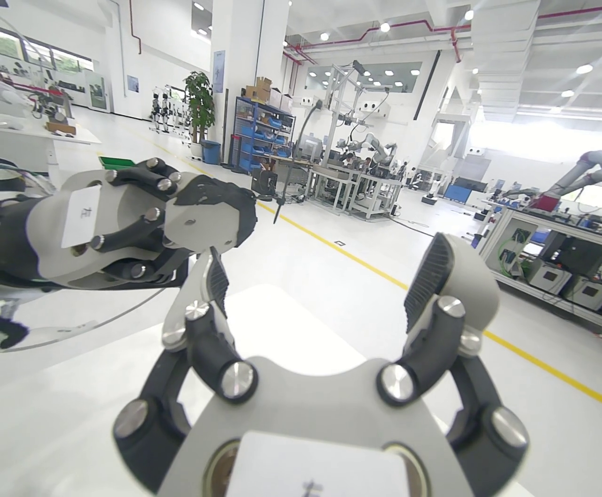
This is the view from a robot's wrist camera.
please estimate depth for the spot at pixel (264,246)
I need it in metres.
2.18

Which is closer to where the photo was taken from, the spot at pixel (485,76) or the spot at pixel (472,132)?
spot at pixel (485,76)

Which of the spot at pixel (291,287) and the spot at pixel (173,133) is at the greater distance from the camera?
spot at pixel (173,133)

Distance, the spot at pixel (173,133) to the spot at pixel (467,58), in metres?
7.73

how far is the spot at pixel (485,76) from the spot at pixel (167,50) in real life
I need it in metres.
8.12

What depth does the camera see the spot at pixel (167,50) at, in metres?
5.71

